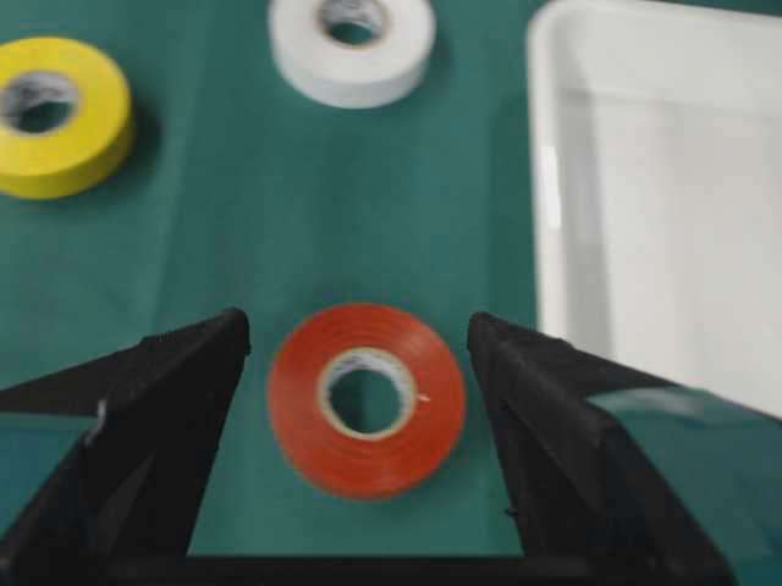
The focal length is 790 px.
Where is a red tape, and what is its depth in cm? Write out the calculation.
Location: (365, 458)
Edge pixels: (268, 401), (466, 401)
Size in the image = 466 - 268 = 198 px
Actual size ≈ 7.5 cm
Distance from the camera = focal length × actual size / size in the image = 790 × 7.5 / 198 = 29.9 cm
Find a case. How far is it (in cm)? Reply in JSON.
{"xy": [661, 182], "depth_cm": 37.5}
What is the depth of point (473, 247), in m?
0.353
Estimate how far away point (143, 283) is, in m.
0.331
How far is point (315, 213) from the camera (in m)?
0.353
